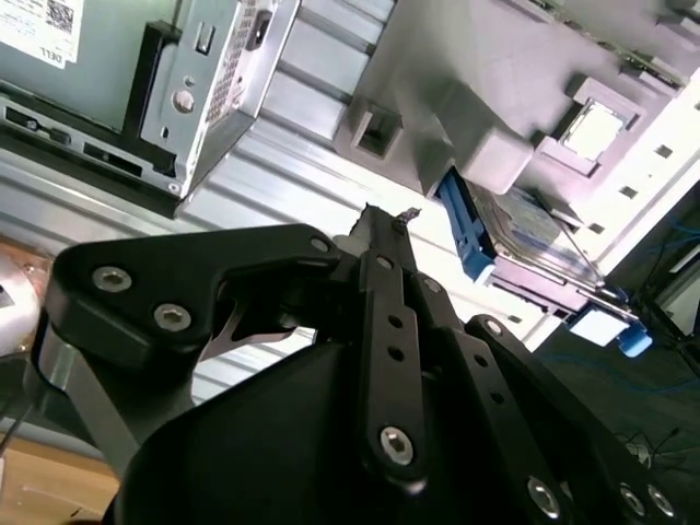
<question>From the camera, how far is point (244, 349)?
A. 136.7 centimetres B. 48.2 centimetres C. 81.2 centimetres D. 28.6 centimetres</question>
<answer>B. 48.2 centimetres</answer>
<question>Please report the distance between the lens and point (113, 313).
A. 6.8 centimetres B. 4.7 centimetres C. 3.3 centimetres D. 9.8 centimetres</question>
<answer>A. 6.8 centimetres</answer>
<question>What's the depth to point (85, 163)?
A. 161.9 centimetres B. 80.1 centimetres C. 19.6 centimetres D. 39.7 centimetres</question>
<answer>C. 19.6 centimetres</answer>
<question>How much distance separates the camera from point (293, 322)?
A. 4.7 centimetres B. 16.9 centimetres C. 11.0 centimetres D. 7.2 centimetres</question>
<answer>C. 11.0 centimetres</answer>
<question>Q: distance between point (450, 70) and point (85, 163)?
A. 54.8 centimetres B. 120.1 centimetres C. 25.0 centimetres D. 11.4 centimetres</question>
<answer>C. 25.0 centimetres</answer>
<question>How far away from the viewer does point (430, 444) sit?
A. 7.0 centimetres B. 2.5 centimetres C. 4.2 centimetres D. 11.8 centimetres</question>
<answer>A. 7.0 centimetres</answer>
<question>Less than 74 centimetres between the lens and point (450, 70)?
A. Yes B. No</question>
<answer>A. Yes</answer>
